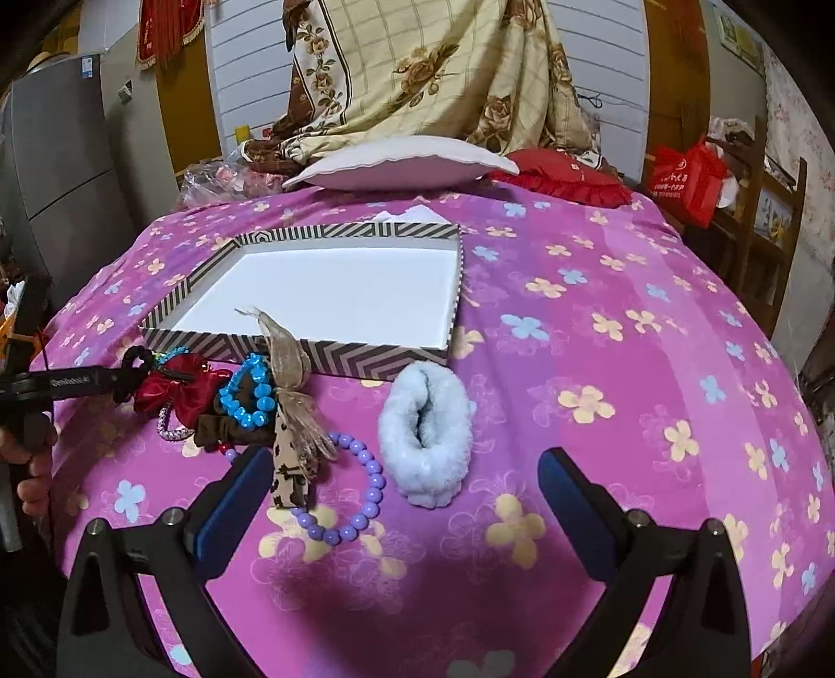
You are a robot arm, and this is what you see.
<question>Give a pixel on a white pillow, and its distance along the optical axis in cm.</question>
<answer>(402, 164), 49.4cm</answer>
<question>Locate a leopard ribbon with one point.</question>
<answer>(291, 448)</answer>
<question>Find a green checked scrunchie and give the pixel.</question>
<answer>not in frame</answer>
